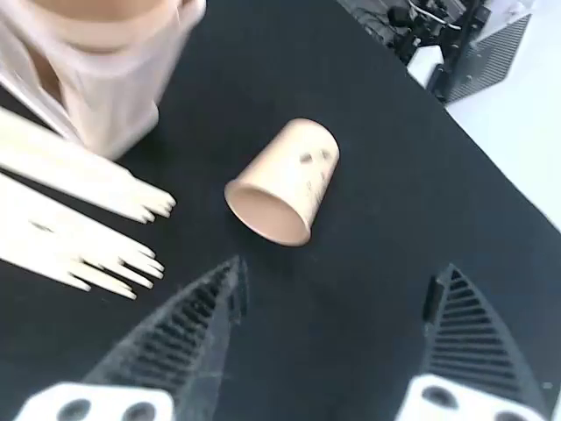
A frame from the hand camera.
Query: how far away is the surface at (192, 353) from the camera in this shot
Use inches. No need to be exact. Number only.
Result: 4
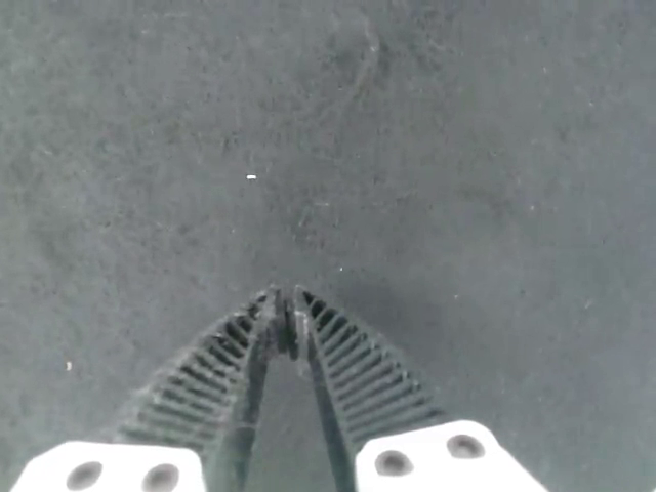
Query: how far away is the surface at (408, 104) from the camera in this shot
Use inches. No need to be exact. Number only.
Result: 6
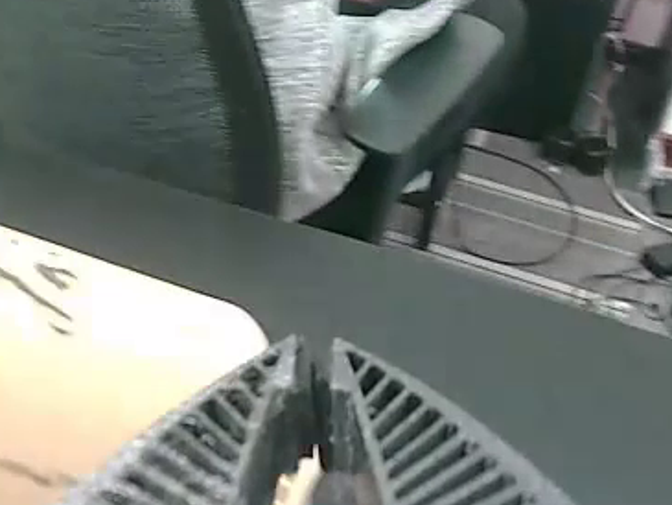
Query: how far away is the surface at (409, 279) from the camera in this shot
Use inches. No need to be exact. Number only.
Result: 18
